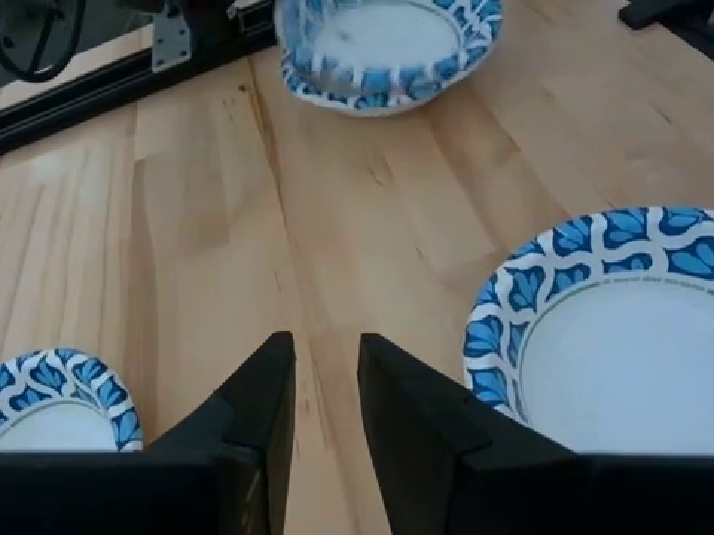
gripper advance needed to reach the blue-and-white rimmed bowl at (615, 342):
13.0cm
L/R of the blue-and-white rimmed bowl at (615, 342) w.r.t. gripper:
Right
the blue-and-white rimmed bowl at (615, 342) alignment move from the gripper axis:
16.0cm to the right, 6.6cm down
